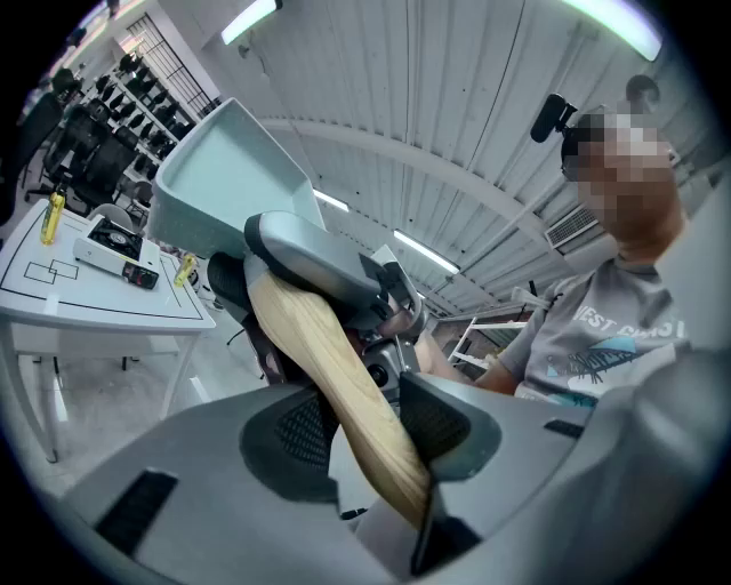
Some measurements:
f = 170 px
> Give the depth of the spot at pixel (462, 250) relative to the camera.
~2634 mm
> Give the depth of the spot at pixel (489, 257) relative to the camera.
~2299 mm
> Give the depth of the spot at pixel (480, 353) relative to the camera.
~2202 mm
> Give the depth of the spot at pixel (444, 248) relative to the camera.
~2927 mm
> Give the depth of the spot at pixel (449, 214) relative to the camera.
~2133 mm
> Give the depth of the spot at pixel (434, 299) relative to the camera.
~4909 mm
